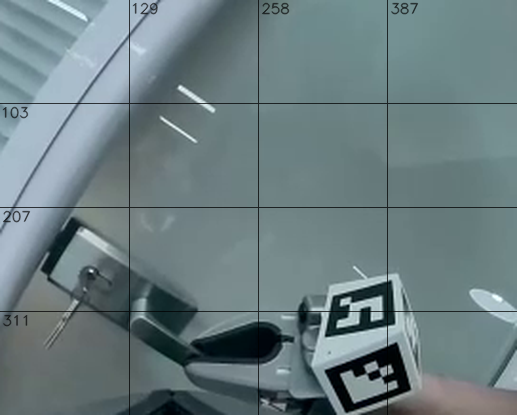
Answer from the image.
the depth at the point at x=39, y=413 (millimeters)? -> about 229 mm
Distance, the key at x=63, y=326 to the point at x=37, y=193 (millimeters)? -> about 152 mm
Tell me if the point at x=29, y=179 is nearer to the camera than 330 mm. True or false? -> true
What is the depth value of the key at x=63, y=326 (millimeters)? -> about 241 mm
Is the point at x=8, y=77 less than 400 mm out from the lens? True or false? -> true
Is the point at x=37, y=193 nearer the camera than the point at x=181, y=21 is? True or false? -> true
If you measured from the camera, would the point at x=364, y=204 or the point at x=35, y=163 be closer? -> the point at x=35, y=163
